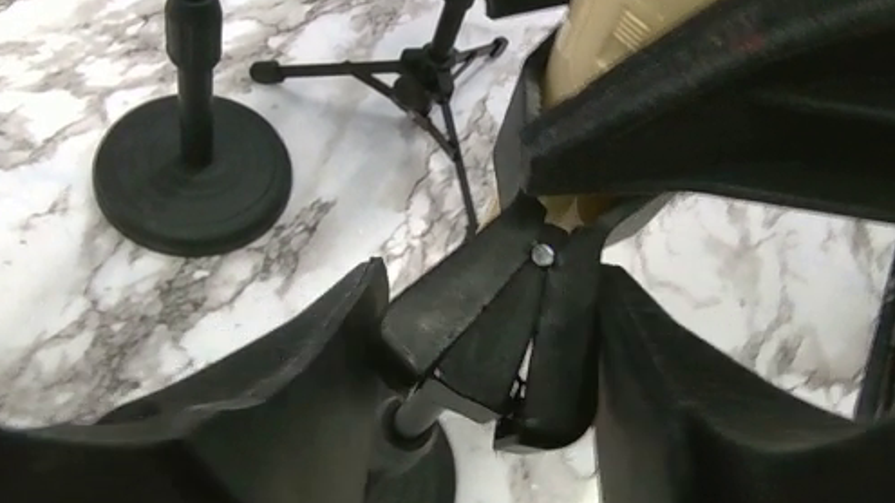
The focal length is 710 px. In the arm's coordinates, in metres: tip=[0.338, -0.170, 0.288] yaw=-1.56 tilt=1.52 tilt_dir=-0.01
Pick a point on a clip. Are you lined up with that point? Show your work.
Clip: pixel (501, 332)
Spot straight below the gripper: (493, 284)
Error right in the image ~ -0.003 m
Error up in the image ~ -0.019 m
Image right, in the arm's axes = (cos(yaw), sin(yaw)) = (cos(-1.56), sin(-1.56)) = (0.011, -1.000)
Image up, in the arm's axes = (-sin(yaw), cos(yaw)) = (1.000, 0.011)
Move = error right * image right + error up * image up = -0.003 * (0.011, -1.000) + (-0.019) * (1.000, 0.011) = (-0.019, 0.003) m
Target = tip + move = (0.338, -0.170) + (-0.019, 0.003) = (0.319, -0.167) m
Distance to move = sqrt((-0.019)**2 + 0.003**2) = 0.019 m
Lined up (within 0.02 m)? 0.019 < 0.02, so yes
